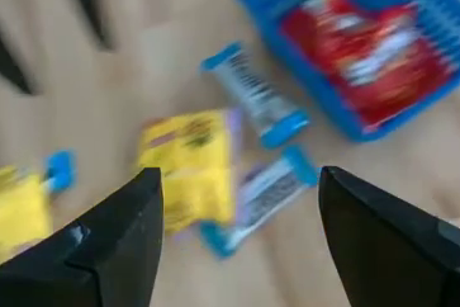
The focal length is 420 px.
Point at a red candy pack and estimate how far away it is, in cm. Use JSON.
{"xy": [376, 58], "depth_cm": 28.3}
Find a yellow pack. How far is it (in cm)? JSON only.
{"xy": [185, 142], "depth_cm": 29.4}
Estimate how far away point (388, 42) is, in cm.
28.5
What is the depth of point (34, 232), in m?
0.300
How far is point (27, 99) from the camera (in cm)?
36.8
